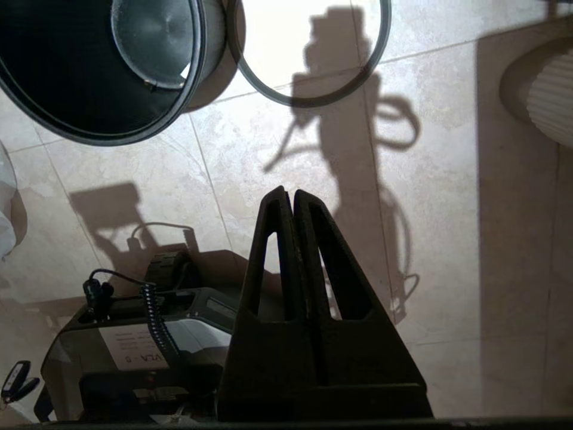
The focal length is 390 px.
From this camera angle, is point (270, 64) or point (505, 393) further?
point (505, 393)

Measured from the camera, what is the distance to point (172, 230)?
78.8 cm

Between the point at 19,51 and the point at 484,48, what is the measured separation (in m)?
0.658

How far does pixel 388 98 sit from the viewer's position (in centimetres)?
65.7

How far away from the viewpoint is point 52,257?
834mm

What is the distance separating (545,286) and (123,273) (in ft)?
2.920

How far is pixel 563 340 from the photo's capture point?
0.845 metres

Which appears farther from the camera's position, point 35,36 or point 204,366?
point 204,366

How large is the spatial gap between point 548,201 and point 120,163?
0.804 metres

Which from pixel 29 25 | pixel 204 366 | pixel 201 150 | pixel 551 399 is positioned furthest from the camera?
pixel 551 399

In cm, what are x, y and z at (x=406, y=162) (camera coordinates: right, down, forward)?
(21.4, -9.3, 70.3)

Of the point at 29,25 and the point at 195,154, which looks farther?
the point at 195,154

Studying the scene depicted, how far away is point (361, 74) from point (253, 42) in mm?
186

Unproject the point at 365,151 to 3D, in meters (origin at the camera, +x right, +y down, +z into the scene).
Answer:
(0.139, -0.113, 0.697)

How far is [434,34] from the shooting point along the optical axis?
0.612m

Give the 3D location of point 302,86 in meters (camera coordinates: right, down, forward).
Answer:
(0.026, -0.218, 0.654)

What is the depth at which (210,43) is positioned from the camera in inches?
19.67

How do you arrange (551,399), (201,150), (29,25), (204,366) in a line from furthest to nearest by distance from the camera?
(551,399)
(201,150)
(204,366)
(29,25)

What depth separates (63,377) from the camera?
2.071ft

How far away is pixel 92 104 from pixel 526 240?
30.97 inches

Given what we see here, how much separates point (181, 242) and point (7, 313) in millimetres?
526

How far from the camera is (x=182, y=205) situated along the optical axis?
0.761 m

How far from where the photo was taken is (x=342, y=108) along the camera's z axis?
2.187ft
